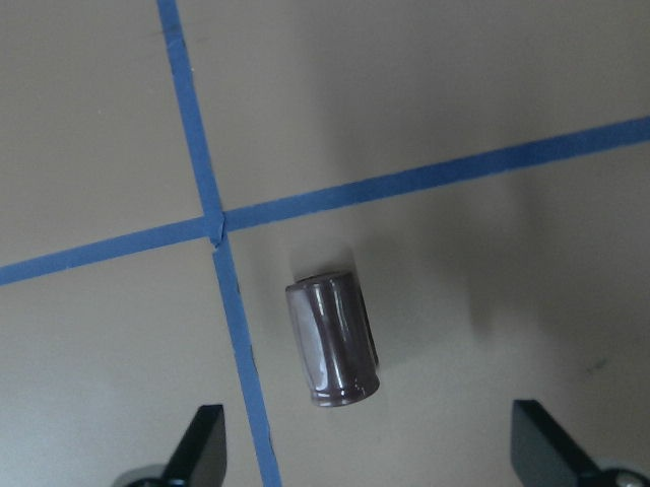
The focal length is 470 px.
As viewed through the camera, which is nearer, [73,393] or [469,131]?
[469,131]

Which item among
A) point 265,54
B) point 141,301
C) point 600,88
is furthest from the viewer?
point 141,301

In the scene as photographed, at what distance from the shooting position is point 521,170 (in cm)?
19.1

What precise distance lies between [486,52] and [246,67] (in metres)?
0.104

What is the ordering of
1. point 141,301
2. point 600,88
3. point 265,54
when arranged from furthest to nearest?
point 141,301
point 265,54
point 600,88

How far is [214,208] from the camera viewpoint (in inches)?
8.65

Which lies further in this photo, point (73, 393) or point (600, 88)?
point (73, 393)

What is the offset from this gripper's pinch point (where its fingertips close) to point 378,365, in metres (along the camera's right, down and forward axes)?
(0.010, -0.003, 0.049)

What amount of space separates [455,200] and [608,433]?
115 millimetres

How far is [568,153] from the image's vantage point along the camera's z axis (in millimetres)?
187

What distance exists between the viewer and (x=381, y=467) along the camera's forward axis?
8.38 inches

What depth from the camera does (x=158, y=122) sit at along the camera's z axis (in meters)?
0.222

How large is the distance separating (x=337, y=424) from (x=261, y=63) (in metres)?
0.168

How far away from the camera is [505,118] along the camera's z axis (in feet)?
0.626

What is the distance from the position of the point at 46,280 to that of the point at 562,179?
25.0 cm

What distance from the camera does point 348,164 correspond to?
0.674ft

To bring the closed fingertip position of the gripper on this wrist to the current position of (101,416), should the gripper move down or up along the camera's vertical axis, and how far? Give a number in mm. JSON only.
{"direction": "down", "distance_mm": 31}

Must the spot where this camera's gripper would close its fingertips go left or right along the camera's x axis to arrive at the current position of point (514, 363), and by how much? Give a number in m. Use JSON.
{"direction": "right", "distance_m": 0.066}

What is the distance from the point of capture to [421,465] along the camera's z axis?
0.209 metres

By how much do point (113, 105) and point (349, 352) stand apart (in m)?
0.162

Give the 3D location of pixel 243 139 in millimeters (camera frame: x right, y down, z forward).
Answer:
(-39, -47, 214)

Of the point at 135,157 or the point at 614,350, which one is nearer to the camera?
the point at 614,350

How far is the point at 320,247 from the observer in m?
0.211

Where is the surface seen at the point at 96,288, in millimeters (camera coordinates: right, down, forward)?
(-117, 23, 236)

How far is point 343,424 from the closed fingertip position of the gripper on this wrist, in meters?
0.060

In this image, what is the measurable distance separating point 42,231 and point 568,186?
0.249m

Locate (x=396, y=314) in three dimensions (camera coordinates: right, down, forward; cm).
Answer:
(2.9, 3.1, 20.6)
